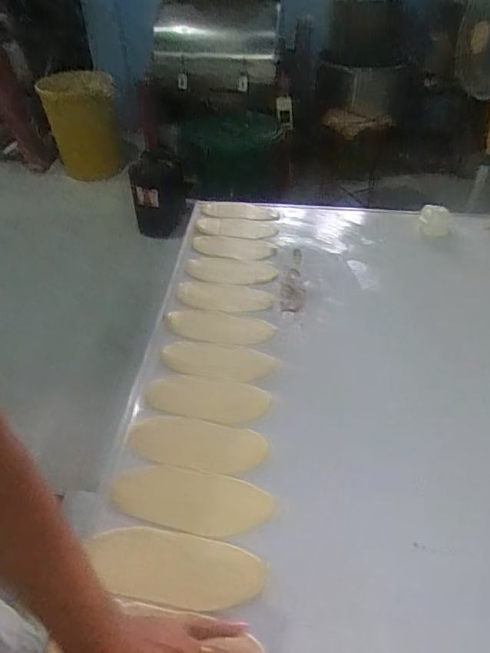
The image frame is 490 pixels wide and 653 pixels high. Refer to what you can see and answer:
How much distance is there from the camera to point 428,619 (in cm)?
50.2

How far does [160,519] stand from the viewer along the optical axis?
552 mm

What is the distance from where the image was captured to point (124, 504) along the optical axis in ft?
1.848

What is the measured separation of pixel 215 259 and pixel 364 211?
398mm

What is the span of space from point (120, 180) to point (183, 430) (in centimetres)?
199.8

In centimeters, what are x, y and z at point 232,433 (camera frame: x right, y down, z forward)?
(-1.8, 15.3, 64.6)

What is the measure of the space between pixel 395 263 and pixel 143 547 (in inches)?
28.02

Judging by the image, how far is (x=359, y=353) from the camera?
73.3cm

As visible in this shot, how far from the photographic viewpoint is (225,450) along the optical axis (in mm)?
625

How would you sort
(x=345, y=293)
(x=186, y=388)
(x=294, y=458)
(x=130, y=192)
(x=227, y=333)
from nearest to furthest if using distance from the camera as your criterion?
1. (x=294, y=458)
2. (x=186, y=388)
3. (x=227, y=333)
4. (x=345, y=293)
5. (x=130, y=192)

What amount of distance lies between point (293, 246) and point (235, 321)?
26.8 centimetres

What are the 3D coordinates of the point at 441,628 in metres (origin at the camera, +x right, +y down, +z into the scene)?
(0.219, 0.336, 0.506)

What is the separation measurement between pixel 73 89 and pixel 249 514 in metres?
2.652

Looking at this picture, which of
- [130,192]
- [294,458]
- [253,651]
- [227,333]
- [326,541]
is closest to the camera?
[253,651]

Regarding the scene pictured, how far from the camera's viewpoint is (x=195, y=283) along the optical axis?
0.895 meters

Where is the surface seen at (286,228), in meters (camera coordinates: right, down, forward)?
(0.095, -0.226, 1.044)

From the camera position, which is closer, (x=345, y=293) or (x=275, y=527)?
(x=275, y=527)

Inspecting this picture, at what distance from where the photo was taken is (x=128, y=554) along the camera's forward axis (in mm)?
519

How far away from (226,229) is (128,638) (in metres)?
0.804

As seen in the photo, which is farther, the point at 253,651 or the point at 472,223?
the point at 472,223

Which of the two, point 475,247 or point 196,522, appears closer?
point 196,522

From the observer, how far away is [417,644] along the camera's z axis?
1.584 ft

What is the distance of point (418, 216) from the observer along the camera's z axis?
1045mm
